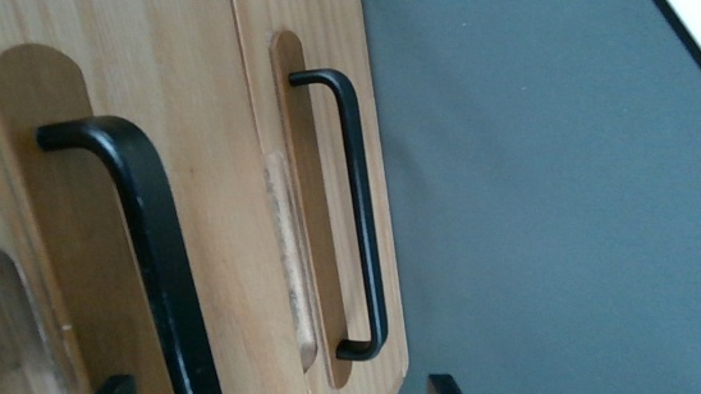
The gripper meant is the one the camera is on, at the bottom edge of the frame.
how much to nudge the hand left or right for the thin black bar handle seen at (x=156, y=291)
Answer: Left by 1.2 in
